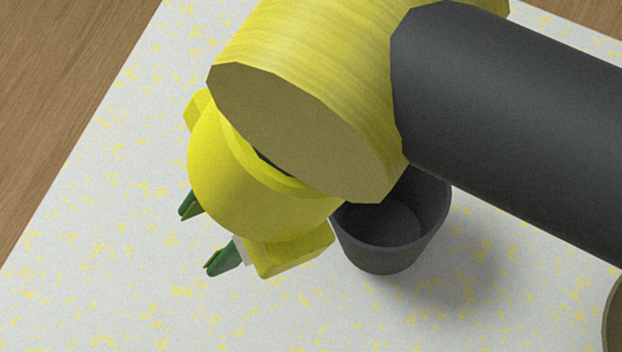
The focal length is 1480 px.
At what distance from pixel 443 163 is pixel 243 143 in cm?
11.7

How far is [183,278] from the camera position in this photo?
1.005 metres

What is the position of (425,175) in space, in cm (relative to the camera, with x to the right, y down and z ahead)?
(7.6, 0.0, 97.7)

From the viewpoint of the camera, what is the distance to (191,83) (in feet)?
3.495

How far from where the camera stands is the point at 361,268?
100.0cm

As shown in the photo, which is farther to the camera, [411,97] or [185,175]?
[185,175]

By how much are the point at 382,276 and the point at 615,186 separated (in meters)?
0.548

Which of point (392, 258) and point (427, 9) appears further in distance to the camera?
point (392, 258)

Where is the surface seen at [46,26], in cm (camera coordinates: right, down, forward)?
(-38.1, -21.6, 213.6)

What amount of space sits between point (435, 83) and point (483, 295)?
1.708 feet

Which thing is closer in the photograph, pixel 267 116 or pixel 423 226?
pixel 267 116

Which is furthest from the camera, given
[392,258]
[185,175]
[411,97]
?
[185,175]

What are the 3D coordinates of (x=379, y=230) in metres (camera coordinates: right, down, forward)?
(0.047, 0.037, 1.013)

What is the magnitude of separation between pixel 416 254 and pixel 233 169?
1.247 ft

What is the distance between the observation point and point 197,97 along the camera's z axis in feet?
2.224

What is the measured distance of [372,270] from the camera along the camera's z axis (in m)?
0.994

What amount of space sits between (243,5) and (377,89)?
1.980ft

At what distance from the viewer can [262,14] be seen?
0.520 metres

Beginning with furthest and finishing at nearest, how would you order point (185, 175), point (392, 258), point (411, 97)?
1. point (185, 175)
2. point (392, 258)
3. point (411, 97)

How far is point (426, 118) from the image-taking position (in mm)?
498

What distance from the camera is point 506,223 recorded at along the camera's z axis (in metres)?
1.019

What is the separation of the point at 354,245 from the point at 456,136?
17.66 inches

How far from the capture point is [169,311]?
995 mm
